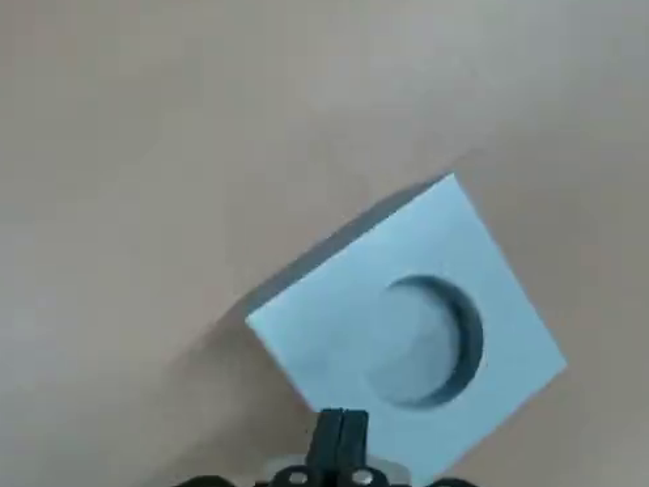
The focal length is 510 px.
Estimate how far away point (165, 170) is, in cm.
23.4
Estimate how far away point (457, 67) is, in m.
0.267
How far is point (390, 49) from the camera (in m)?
0.257
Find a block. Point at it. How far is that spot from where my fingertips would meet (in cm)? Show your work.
Where the fingertips would meet: pixel (345, 437), depth ≈ 15.6 cm
Block: pixel (403, 321), depth ≈ 19.6 cm
Ahead = object depth - fingertip depth = 19.6 - 15.6 = 4.0 cm
Right of the fingertips ≈ 2.0 cm
Down from the fingertips ≈ -3.2 cm
Straight-line distance = √(ahead² + right² + down²) = √(4.0² + 2.0² + (-3.2)²) = 5.5 cm
